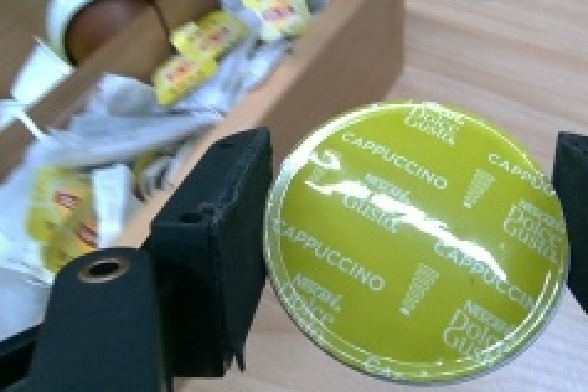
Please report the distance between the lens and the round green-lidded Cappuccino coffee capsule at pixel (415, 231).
7.9 cm
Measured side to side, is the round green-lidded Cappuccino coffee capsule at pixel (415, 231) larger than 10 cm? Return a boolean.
False
